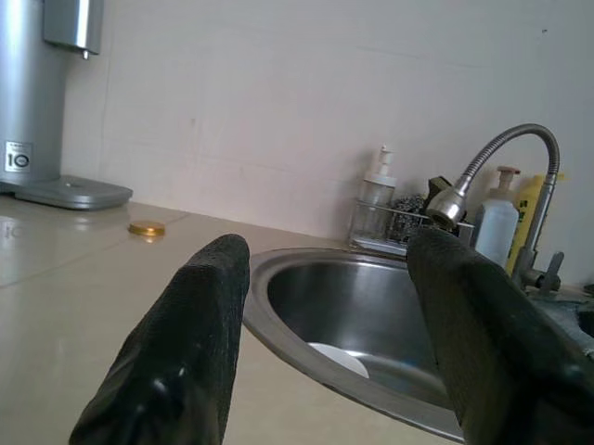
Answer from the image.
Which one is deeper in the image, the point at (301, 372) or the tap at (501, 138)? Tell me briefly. The tap at (501, 138) lies farther out.
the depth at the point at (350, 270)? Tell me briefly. 0.612 m from the camera.
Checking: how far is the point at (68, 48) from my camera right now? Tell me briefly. Somewhere near 0.607 m.
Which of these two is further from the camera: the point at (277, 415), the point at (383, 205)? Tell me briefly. That's the point at (383, 205).
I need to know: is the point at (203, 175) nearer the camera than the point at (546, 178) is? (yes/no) No
